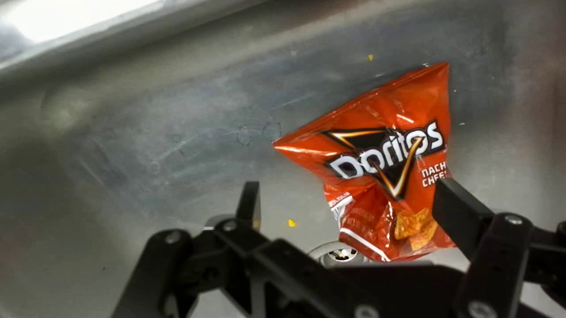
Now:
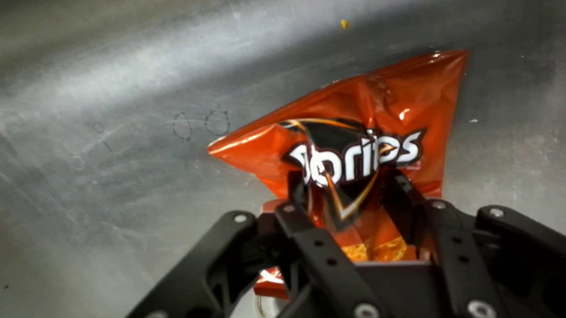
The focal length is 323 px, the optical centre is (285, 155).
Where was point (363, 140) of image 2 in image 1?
[390, 137]
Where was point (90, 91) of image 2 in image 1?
[174, 110]
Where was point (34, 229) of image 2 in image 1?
[116, 224]
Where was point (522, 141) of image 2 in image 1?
[496, 137]
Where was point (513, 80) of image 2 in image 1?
[487, 94]
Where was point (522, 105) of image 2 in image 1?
[494, 111]
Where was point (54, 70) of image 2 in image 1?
[148, 94]
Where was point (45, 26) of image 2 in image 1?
[146, 62]
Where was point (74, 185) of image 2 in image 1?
[150, 186]
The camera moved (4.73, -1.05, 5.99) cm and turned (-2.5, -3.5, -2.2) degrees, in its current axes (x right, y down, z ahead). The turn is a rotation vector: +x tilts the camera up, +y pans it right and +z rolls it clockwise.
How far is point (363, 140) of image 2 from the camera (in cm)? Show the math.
Match in image 1: (390, 137)
Lens distortion: small
Corrected for the turn = (390, 137) rotated by (2.5, 3.5, 2.2) degrees = (414, 127)
Disparity in x = 414 - 363 = 51 px
Pixels from centre = 414 - 285 = 129 px
Depth = (focal length * move right - pixels from centre * move ahead) / disparity = (323 * 4.73 - 129 * 5.99) / 51 = (1527.79 - 772.71) / 51 = 755.08 / 51 = 14.8 cm
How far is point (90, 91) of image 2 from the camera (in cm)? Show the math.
Match in image 1: (174, 110)
Lens distortion: small
Corrected for the turn = (174, 110) rotated by (2.5, 3.5, 2.2) degrees = (197, 93)
Disparity in x = 197 - 90 = 107 px
Pixels from centre = 197 - 285 = -88 px
Depth = (focal length * move right - pixels from centre * move ahead) / disparity = (323 * 4.73 - (-88) * 5.99) / 107 = (1527.79 - (-527.12)) / 107 = 2054.91 / 107 = 19.2 cm
